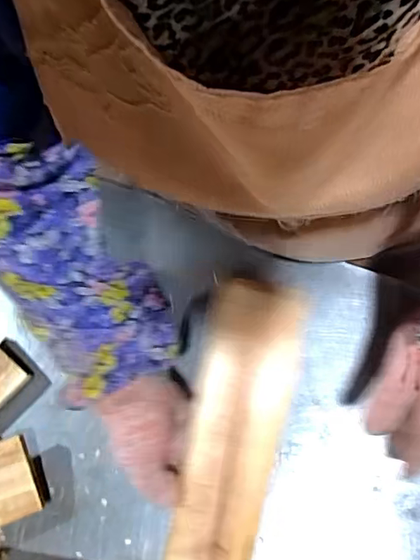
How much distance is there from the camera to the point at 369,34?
0.199 meters

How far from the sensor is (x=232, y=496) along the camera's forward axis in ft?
1.398

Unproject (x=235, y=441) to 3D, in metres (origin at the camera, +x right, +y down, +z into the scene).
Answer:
(0.025, 0.148, 0.434)

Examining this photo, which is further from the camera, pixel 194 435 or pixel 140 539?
pixel 140 539

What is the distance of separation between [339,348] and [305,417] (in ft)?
0.282

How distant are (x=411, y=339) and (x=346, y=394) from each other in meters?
0.165

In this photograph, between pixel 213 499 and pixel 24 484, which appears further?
pixel 24 484

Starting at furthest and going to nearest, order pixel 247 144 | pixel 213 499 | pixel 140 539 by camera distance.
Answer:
pixel 140 539 → pixel 213 499 → pixel 247 144

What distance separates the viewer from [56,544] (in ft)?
1.703

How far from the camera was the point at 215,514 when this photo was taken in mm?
422

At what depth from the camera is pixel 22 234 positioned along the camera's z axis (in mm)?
394

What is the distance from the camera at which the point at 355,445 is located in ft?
1.623

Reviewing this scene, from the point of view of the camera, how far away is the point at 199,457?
428 millimetres

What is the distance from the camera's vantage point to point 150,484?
40.6 cm

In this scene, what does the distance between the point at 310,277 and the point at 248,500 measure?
0.258 meters

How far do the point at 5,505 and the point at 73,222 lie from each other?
0.992 feet

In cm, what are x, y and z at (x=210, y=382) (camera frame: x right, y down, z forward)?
(0.3, 9.5, 43.6)

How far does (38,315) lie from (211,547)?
24.8cm

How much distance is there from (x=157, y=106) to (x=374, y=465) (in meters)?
0.413

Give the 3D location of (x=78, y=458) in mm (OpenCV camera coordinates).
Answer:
(-139, 198, 545)

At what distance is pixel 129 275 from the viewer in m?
0.436

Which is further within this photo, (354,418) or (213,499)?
(354,418)

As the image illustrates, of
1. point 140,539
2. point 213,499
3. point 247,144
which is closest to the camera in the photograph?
point 247,144
